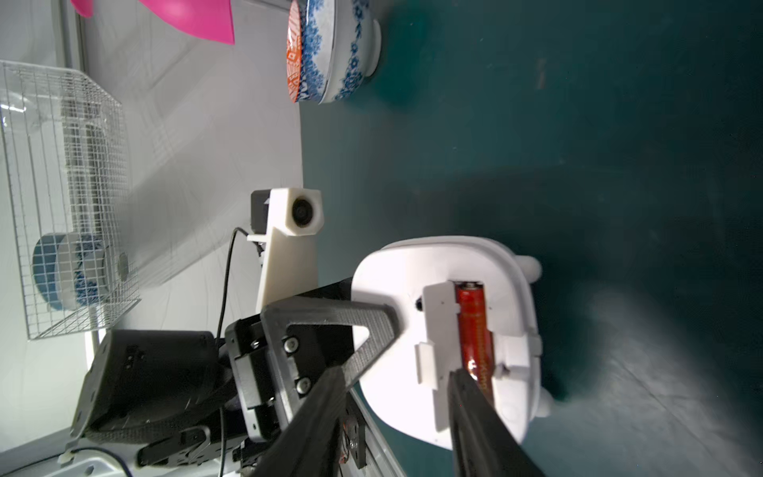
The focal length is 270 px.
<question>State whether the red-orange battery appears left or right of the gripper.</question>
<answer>Right.</answer>
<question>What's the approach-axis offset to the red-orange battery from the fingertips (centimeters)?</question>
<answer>1.2 cm.</answer>
